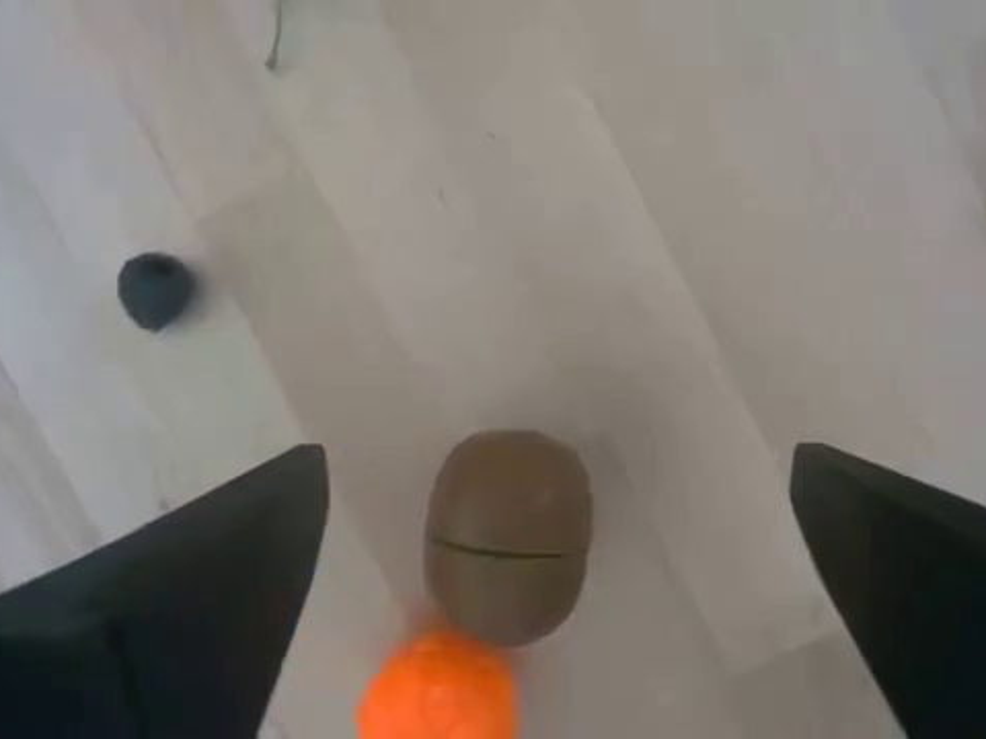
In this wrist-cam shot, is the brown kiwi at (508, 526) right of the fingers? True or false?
False.
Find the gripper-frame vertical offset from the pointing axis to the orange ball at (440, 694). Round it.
4 inches down.
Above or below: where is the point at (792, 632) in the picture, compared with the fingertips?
Below.
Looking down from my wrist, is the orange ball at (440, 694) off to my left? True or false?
True.
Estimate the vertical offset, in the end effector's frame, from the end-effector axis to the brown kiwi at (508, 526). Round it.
2 inches down.
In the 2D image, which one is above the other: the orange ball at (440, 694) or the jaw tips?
The jaw tips.
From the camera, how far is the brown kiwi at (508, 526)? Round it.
About 7 inches.
